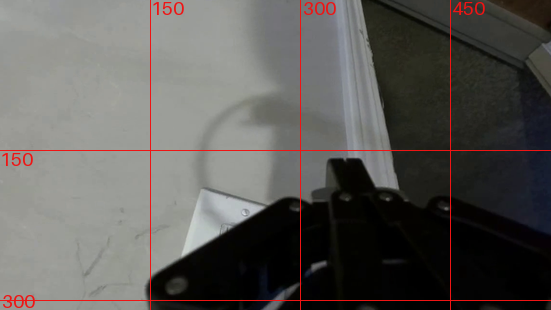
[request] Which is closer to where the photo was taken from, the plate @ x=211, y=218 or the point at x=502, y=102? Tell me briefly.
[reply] The plate @ x=211, y=218 is closest.
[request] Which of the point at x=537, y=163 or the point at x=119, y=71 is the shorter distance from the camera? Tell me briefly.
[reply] The point at x=119, y=71 is nearer.
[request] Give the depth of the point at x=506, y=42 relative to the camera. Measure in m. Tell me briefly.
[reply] The depth is 1.36 m.
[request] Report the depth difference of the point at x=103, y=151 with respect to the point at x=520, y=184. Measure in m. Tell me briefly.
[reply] I'd say -1.16 m.
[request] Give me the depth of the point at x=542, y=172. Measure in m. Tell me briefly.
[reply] That's 1.43 m.
